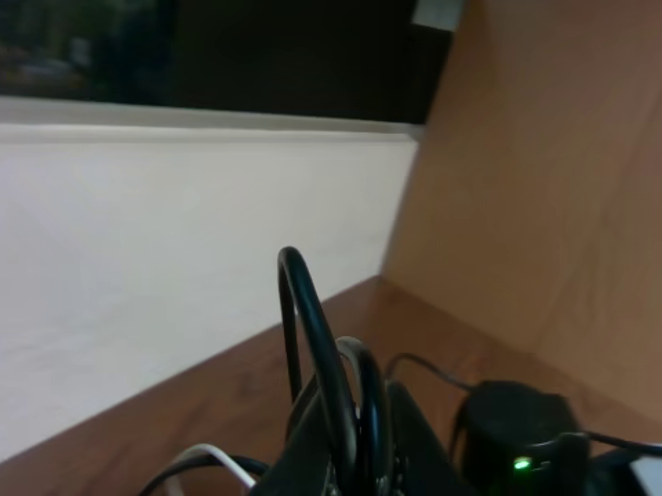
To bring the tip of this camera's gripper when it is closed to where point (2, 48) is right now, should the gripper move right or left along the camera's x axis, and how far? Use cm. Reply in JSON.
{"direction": "left", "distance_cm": 28.4}

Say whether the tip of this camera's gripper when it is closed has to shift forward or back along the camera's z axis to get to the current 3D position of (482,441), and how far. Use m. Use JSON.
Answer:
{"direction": "forward", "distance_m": 0.140}

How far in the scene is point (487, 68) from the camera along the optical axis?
889 millimetres

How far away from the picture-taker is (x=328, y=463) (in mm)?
69

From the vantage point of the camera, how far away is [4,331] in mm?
444

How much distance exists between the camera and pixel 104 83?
477 mm

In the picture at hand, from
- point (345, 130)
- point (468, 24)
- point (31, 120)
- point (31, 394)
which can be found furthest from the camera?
point (468, 24)

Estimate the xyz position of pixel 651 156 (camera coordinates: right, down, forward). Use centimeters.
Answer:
(58.0, -16.6, 76.4)

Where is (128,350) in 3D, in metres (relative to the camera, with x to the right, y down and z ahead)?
(-0.253, 0.130, 0.582)

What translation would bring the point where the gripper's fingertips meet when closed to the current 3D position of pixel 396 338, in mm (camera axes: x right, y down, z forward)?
(129, 151, 814)

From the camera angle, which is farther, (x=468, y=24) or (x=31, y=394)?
(x=468, y=24)

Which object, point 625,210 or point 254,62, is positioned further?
point 625,210

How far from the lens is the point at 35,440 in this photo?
52.6cm

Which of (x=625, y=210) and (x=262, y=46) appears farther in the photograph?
(x=625, y=210)

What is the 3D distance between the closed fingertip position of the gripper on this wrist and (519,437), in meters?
0.176

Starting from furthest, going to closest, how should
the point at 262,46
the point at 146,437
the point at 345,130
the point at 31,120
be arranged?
1. the point at 345,130
2. the point at 262,46
3. the point at 146,437
4. the point at 31,120

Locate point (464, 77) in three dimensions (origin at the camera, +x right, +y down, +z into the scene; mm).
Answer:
(280, -358, 921)

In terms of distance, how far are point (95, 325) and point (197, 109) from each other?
28.6 cm

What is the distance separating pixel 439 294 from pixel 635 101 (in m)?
0.560

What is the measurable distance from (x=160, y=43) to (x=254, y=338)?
0.489 meters

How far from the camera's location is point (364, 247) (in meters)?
1.025

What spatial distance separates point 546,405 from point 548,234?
2.403 ft

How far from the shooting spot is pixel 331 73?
0.758 metres

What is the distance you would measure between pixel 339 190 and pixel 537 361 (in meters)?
0.578

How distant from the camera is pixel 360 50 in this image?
31.25 inches

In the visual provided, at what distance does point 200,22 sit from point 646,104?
2.442 ft

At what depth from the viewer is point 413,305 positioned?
1.060 m
